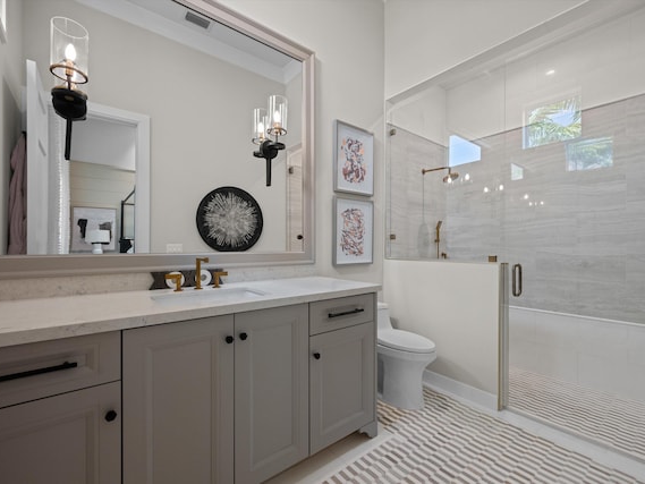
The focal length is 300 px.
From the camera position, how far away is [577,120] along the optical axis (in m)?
2.50

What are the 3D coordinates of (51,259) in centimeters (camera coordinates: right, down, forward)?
(-112, 7, 117)

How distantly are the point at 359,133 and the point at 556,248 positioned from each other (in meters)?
1.98

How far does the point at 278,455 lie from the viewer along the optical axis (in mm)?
1292

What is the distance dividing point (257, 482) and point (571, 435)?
1810 mm

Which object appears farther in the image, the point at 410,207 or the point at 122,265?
the point at 410,207

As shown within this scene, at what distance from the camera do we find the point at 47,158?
46.5 inches

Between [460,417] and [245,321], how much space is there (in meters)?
1.66

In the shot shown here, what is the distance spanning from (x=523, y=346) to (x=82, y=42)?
11.9 ft

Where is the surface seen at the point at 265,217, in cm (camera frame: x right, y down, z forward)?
(-36, -16, 186)

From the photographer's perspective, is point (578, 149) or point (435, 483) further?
point (578, 149)

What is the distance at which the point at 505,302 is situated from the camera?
207 cm

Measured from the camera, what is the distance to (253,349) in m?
1.20

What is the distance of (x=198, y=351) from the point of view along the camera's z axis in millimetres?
1059

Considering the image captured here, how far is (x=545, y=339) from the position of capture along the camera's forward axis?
268 centimetres

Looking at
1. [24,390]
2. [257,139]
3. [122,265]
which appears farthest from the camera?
[257,139]

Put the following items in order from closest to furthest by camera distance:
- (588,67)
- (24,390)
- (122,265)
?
(24,390)
(122,265)
(588,67)

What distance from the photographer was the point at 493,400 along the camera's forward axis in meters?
2.06

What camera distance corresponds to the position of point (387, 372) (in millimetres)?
2131

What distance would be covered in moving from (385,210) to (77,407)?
2.36 m

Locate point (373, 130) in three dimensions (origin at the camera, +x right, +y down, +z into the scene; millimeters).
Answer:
(431, -956, 2579)

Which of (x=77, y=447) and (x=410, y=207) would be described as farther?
(x=410, y=207)

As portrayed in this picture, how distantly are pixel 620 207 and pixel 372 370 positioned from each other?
239cm
